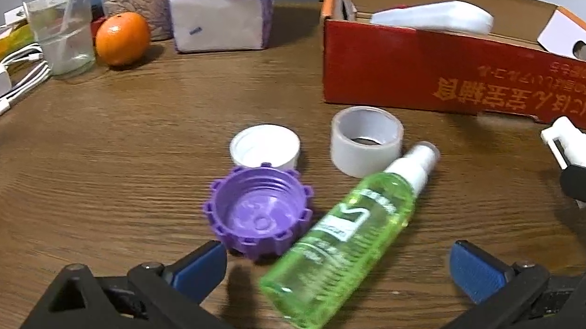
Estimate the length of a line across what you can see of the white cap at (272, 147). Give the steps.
Actual span: about 4.5 cm
Opposite edges: (229, 144), (300, 149)
Apparent span = sqrt((300 - 229)^2 + (149 - 144)^2) = 71 px
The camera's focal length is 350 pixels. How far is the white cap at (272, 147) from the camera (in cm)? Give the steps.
Distance = focal length * actual span / apparent span = 350 * 4.5 / 71 = 22.2 cm
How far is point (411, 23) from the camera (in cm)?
23.2
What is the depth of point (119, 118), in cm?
25.3
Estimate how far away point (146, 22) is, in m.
0.322
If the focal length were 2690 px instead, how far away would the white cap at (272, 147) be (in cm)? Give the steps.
Distance = focal length * actual span / apparent span = 2690 * 4.5 / 71 = 170.5 cm
